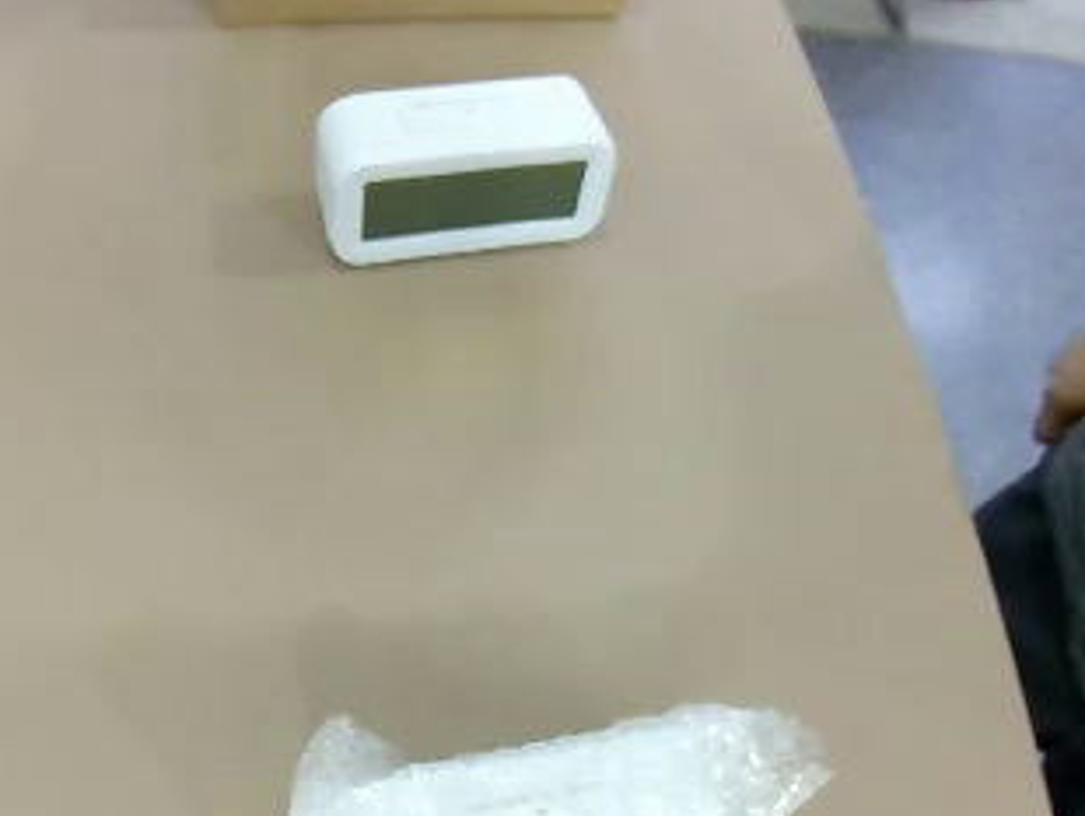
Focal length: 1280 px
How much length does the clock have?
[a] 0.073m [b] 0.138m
b
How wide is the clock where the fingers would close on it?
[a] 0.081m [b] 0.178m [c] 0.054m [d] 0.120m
a
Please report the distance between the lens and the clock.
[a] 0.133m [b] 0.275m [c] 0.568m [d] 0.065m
c
